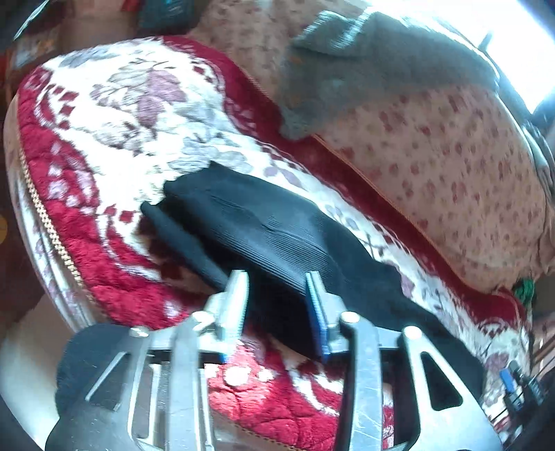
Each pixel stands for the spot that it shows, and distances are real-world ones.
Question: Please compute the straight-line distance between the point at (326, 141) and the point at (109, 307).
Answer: 489 mm.

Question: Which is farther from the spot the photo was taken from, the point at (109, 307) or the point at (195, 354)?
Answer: The point at (109, 307).

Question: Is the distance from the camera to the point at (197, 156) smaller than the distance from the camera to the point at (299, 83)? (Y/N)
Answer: Y.

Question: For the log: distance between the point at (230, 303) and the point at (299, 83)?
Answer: 485 mm.

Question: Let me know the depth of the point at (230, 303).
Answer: 85 mm.

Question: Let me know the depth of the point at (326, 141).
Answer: 448 mm.

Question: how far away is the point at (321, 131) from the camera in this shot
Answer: 444 mm.

